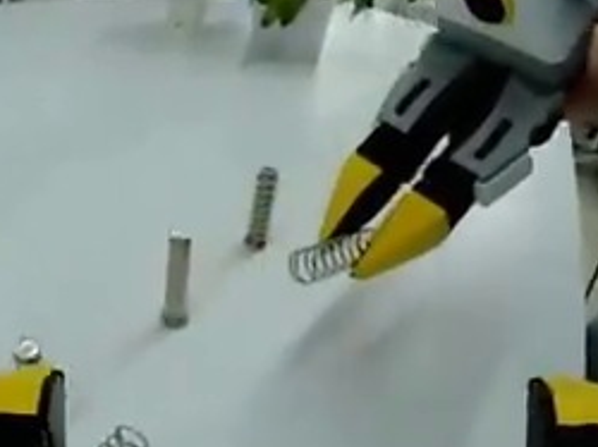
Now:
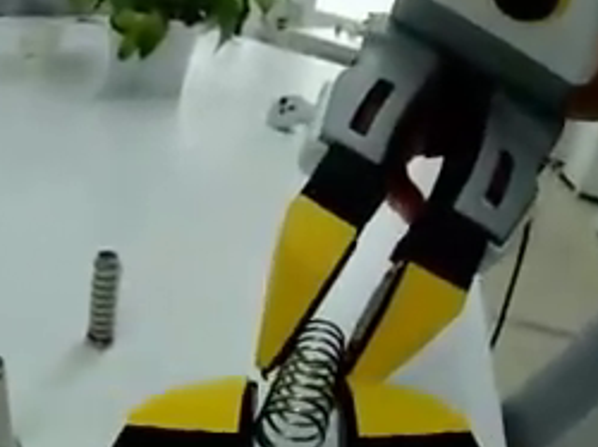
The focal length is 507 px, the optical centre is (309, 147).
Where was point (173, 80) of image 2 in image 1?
[312, 45]
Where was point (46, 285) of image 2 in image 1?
[209, 204]
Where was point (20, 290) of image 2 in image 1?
[187, 207]
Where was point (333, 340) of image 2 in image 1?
moved
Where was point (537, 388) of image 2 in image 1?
out of view
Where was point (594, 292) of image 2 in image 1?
out of view
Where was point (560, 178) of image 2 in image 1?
out of view
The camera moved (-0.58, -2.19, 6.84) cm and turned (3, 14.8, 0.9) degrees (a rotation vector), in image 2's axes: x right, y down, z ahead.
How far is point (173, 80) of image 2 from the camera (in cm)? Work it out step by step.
Match in image 1: (312, 45)
Lens distortion: small
Corrected for the turn = (312, 45) rotated by (-3, -14.8, -0.9) degrees = (177, 71)
Parallax in y = 71 - 80 = -9 px, too small to triangulate
Estimated depth ~ 79.8 cm
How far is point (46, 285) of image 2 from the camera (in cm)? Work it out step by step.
Match in image 1: (209, 204)
Lens distortion: too large to triangulate
Estimated depth ~ 28.1 cm
